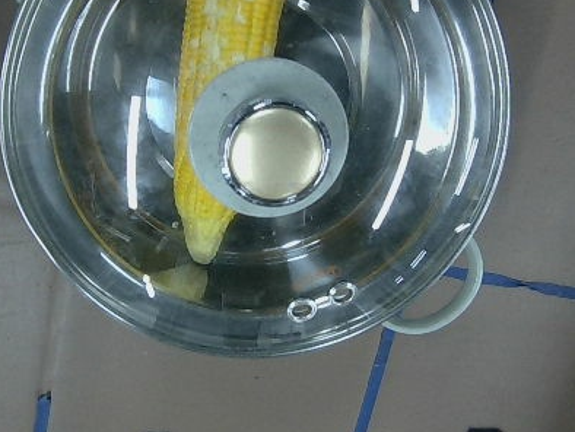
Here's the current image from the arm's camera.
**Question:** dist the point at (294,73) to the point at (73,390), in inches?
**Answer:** 12.9 in

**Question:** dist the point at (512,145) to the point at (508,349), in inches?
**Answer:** 6.5 in

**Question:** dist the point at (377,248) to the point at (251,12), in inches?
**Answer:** 5.6 in

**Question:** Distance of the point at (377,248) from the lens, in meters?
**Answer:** 0.373 m

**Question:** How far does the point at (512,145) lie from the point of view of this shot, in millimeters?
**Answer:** 483 mm

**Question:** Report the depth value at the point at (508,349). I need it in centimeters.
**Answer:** 53.5 cm

